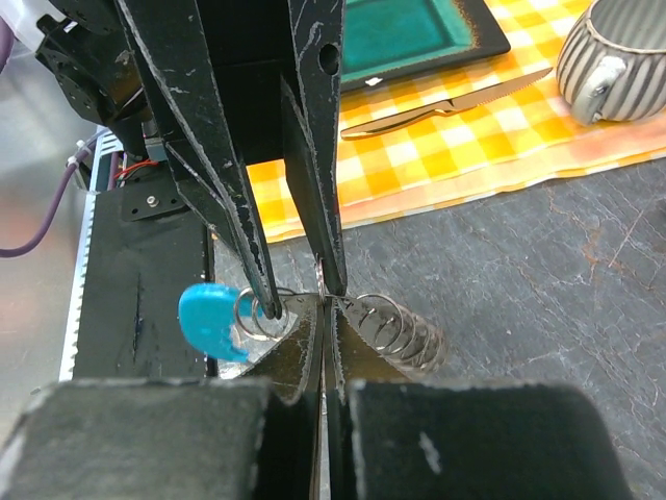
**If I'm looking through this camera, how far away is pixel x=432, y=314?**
roughly 30.4cm

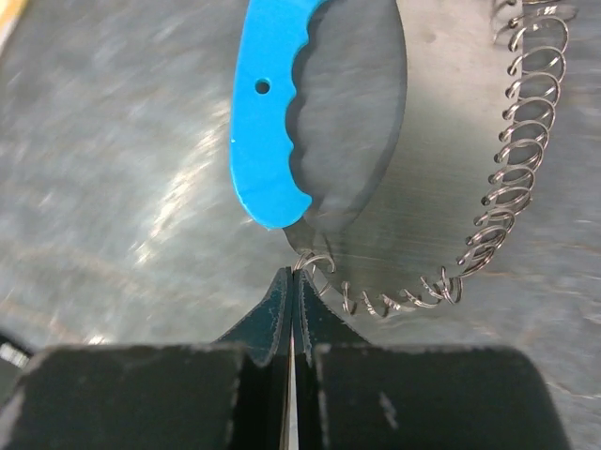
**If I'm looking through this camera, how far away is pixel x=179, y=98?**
roughly 17.0cm

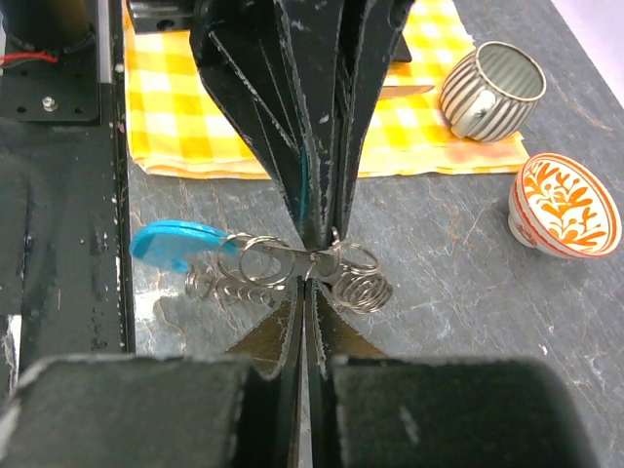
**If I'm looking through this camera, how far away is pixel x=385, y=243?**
roughly 35.7cm

